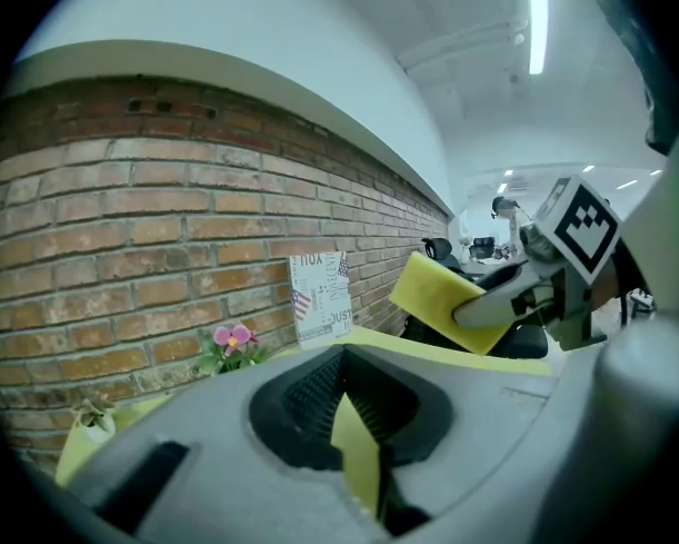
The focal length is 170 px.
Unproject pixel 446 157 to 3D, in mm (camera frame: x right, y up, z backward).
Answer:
(1673, 1773, -2033)

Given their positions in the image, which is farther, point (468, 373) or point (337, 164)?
point (337, 164)

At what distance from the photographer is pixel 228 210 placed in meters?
0.321

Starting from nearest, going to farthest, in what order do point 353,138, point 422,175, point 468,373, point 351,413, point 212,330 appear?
point 468,373 < point 351,413 < point 212,330 < point 353,138 < point 422,175

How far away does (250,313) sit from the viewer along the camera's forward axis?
36.9cm

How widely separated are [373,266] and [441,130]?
120.99 inches

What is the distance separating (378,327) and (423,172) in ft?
3.285

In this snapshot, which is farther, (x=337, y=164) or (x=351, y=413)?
(x=337, y=164)

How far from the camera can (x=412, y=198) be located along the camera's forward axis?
1.141 metres

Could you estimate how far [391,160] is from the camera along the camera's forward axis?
0.693 m

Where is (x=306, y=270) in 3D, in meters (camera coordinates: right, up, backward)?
(-0.085, 0.003, -0.424)

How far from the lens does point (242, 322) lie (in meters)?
0.355

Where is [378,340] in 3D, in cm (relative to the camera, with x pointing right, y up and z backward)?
(10.9, -19.4, -44.7)

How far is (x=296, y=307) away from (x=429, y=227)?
154.8 centimetres

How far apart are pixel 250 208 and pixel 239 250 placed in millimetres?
106

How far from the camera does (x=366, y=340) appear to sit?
0.455 metres

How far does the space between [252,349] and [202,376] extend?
0.177 metres

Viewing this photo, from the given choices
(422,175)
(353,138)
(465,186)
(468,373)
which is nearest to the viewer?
(468,373)

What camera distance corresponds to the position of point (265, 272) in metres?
0.395

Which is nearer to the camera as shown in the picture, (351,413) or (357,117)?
(351,413)

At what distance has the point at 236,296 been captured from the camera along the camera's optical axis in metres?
0.345

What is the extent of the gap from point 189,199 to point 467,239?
2.116m

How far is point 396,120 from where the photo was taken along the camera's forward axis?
64.9 cm
